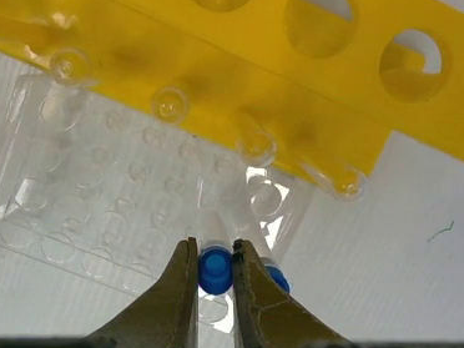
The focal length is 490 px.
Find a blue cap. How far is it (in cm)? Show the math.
Pixel: (215, 258)
Edge pixels: (215, 247), (215, 294)
Span in the image = 294 - 247 = 47 px
Real span: about 1.4 cm
Distance from the camera = focal length * real span / span in the image = 490 * 1.4 / 47 = 14.6 cm
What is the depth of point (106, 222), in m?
0.248
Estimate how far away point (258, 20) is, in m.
0.142
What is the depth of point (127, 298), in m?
0.260
